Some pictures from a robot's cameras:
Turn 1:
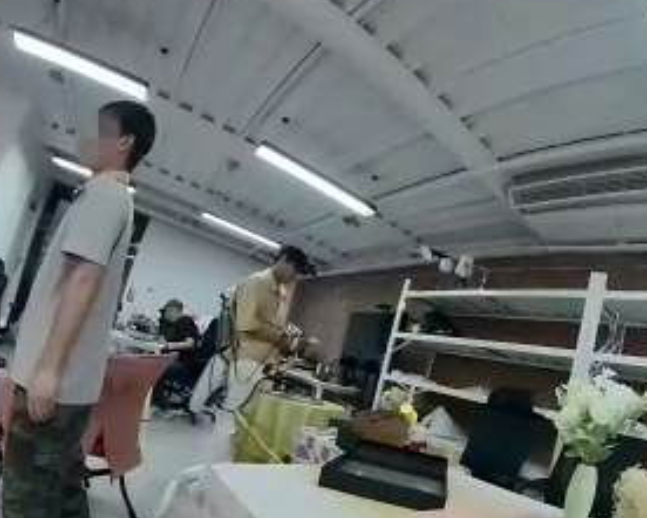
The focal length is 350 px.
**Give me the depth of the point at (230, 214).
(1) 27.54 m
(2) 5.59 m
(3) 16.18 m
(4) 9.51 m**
2

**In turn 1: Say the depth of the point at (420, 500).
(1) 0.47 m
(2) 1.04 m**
1

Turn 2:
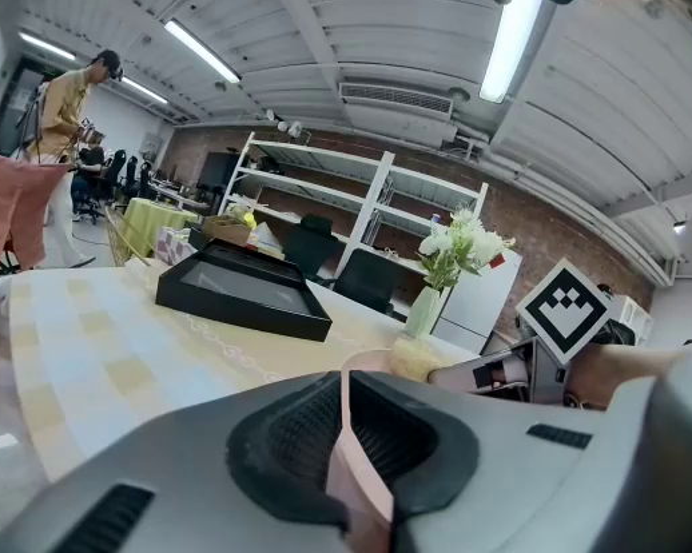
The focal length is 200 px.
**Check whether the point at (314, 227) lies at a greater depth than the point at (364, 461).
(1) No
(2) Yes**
2

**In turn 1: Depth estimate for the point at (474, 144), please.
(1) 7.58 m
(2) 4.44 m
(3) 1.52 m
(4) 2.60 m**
4

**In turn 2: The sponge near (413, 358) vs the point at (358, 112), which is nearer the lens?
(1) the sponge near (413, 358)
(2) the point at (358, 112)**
1

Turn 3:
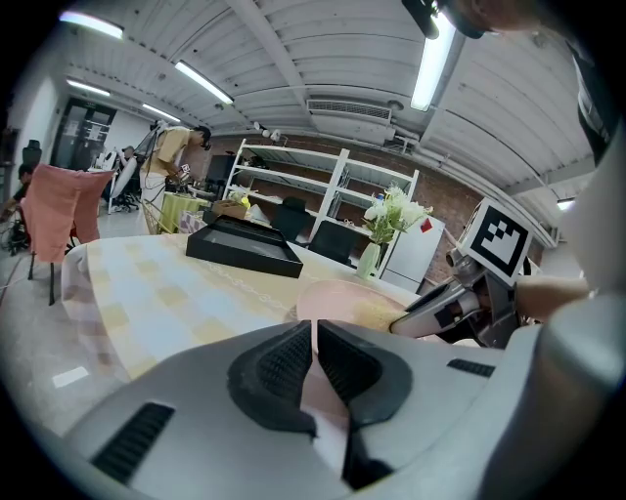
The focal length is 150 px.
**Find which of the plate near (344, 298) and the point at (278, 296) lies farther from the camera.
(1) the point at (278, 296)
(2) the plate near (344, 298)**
2

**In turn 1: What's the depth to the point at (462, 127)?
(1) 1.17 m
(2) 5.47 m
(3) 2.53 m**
3

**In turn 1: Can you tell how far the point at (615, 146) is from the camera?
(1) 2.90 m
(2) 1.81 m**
2

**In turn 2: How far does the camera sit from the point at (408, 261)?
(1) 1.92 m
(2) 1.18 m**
1

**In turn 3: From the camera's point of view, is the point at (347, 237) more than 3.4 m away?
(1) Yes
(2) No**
2

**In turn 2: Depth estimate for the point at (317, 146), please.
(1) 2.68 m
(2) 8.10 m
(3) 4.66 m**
1

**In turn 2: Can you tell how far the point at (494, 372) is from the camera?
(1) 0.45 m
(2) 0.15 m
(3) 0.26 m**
2

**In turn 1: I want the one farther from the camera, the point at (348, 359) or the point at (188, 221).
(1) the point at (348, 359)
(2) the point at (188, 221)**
2

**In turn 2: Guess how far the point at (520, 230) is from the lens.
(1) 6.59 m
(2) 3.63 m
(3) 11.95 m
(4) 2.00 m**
4

